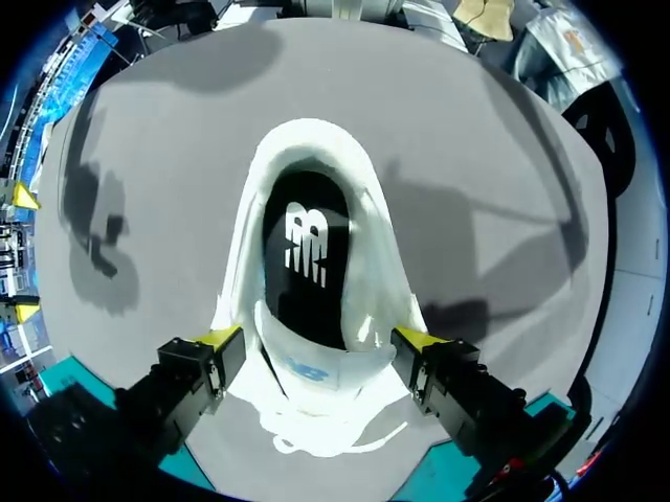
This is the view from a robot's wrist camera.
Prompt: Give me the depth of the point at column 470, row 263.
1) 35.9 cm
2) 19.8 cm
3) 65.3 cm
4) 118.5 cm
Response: 2)

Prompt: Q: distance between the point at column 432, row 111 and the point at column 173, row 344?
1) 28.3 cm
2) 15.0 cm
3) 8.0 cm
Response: 1)

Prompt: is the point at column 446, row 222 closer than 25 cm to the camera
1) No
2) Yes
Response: 2)

